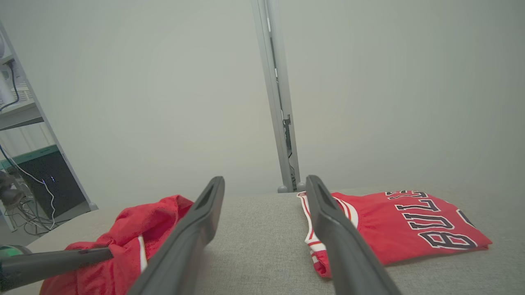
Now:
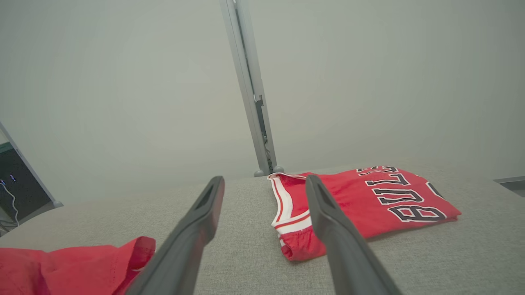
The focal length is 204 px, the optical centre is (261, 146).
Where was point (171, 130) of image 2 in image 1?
[202, 143]
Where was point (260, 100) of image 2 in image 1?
[288, 118]
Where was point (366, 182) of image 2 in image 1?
[396, 206]
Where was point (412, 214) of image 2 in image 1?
[443, 241]
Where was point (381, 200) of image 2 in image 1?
[411, 224]
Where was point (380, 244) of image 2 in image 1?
[410, 268]
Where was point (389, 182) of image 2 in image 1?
[419, 207]
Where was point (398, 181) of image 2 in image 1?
[428, 207]
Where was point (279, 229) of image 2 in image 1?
[312, 246]
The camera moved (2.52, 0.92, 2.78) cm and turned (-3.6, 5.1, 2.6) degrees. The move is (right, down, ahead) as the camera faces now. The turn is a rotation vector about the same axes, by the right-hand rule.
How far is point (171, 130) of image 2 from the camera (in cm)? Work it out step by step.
Match in image 1: (202, 143)
Lens distortion: small
Without the rotation = (202, 143) rotated by (3.6, -5.1, -2.6) degrees = (181, 133)
Parallax in x = 181 - 171 = 10 px
Pixels from centre = 181 - 261 = -80 px
Depth = (focal length × move right - pixels from centre × move ahead) / parallax = (204 × 2.52 - (-80) × 2.78) / 10 = (514.08 - (-222.4)) / 10 = 736.48 / 10 = 73.6 cm
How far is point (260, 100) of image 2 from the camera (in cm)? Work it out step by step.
Match in image 1: (288, 118)
Lens distortion: small
Without the rotation = (288, 118) rotated by (3.6, -5.1, -2.6) degrees = (268, 104)
Parallax in x = 268 - 260 = 8 px, too small to triangulate
Estimated depth ≈ 67.7 cm
